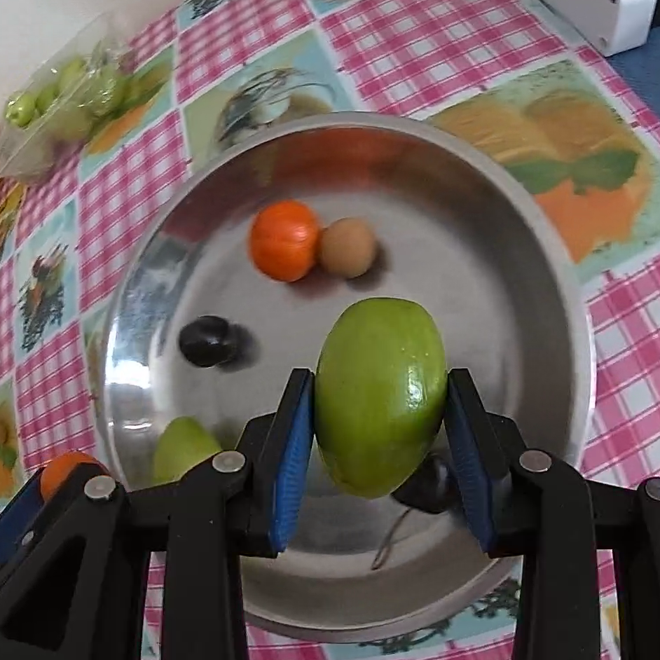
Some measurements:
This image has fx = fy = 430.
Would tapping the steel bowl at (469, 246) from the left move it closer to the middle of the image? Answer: no
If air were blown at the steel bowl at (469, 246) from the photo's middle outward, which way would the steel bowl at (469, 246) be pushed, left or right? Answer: right
